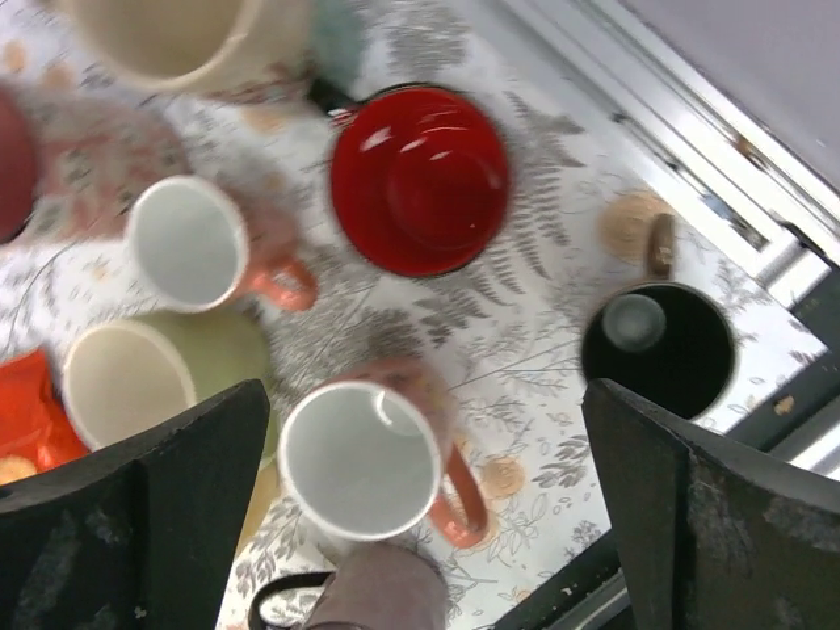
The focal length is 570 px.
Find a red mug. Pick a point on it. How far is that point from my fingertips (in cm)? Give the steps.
Where the fingertips would meet: at (424, 391), depth ≈ 14.9 cm
Red mug: at (30, 160), depth ≈ 26.7 cm
Forward = object depth − fingertip depth = 26.7 − 14.9 = 11.8 cm
Right of the fingertips ≈ -18.8 cm
Down from the fingertips ≈ -9.5 cm
Total distance = √(forward² + right² + down²) = √(11.8² + (-18.8)² + (-9.5)²) = 24.1 cm
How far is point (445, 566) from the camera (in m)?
0.39
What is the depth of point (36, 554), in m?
0.06
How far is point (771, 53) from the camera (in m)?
0.31
